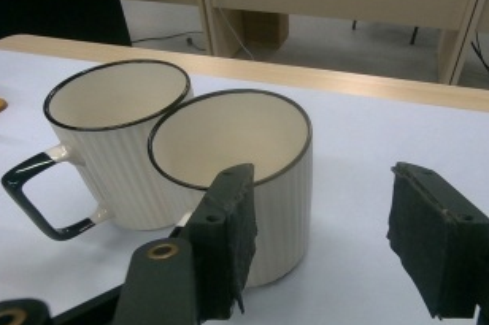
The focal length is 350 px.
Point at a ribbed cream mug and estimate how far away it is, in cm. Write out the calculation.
Position in the image: (105, 107)
Edges: (96, 67), (96, 222)
Apparent size = 222 - 67 = 155 px
Actual size ≈ 10.8 cm
Distance = focal length * actual size / apparent size = 350 * 10.8 / 155 = 24.4 cm
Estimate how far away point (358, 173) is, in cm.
29.9
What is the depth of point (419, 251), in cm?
8.4
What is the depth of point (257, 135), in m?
0.227
